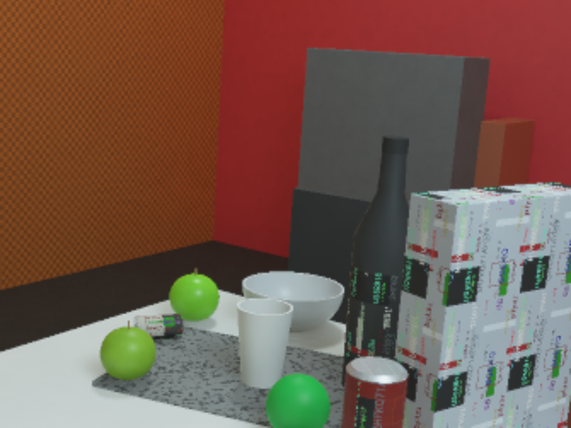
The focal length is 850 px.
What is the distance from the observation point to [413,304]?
784 millimetres

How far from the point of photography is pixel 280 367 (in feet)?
3.301

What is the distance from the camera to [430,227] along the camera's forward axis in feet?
2.497

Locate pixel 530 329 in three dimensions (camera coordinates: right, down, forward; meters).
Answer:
(0.237, 0.112, 0.835)

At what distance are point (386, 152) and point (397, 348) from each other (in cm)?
25.5

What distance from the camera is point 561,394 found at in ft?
2.923

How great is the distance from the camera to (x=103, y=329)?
1167 mm

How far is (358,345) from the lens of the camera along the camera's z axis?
99.3cm

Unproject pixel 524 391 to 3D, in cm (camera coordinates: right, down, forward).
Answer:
(23.5, 17.5, 84.9)

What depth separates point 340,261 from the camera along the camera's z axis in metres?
1.553

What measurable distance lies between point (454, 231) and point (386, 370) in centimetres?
13.3

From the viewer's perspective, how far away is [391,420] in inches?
28.48

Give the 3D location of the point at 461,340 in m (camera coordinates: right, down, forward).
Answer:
(0.158, 0.114, 0.774)

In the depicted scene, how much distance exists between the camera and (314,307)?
1169 millimetres
